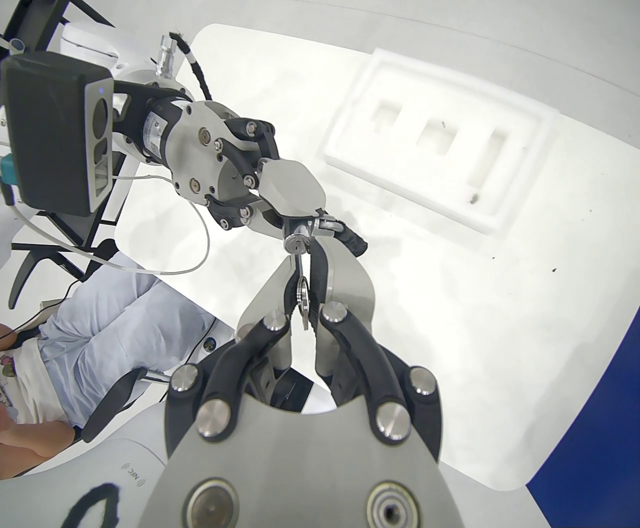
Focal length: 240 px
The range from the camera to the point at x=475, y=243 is 391 millimeters.
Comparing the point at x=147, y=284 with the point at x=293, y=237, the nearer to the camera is the point at x=293, y=237.
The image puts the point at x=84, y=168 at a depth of 109 millimeters.
